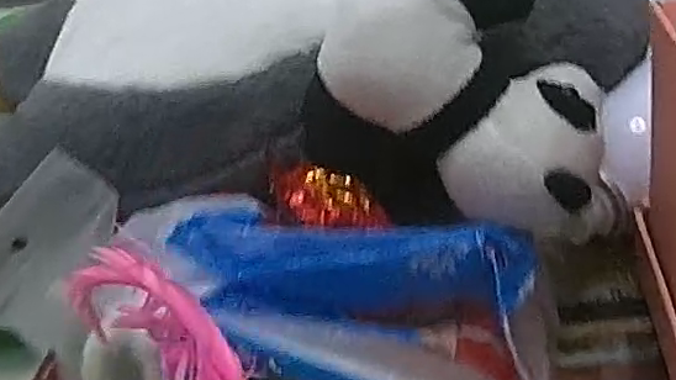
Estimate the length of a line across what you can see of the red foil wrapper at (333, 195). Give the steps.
Real span: about 3.5 cm
Edges: (269, 195), (370, 195)
Span in pixels = 370 - 269 = 101 px
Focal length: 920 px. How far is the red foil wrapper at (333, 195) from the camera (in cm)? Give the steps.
Depth = focal length * real span / span in pixels = 920 * 3.5 / 101 = 31.9 cm
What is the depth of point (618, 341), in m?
0.326
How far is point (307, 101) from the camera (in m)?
0.335
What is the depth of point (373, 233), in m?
0.286
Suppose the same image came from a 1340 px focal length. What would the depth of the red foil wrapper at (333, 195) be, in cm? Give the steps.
Depth = focal length * real span / span in pixels = 1340 * 3.5 / 101 = 46.4 cm
